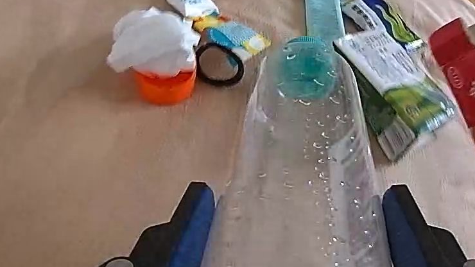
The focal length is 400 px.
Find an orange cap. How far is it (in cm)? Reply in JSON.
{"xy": [165, 86], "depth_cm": 27.8}
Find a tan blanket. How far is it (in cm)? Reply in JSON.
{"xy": [37, 149], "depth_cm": 23.8}
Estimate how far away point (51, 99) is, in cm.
26.4
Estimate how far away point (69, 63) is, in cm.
28.9
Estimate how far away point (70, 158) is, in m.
0.243
